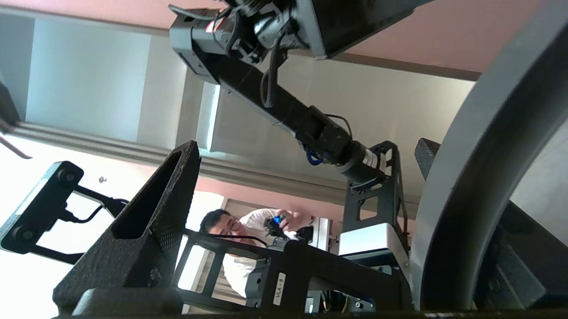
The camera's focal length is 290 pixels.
**Estimate the distance from the camera to the surface at x=39, y=212. Answer in m. Just the number.**
0.30

**What's the camera depth reading for the surface at x=88, y=95 (m)? Just the number.**
1.21

**Is the surface at x=67, y=136 more than 0.78 m from where the picture was taken? Yes or no?**
Yes.

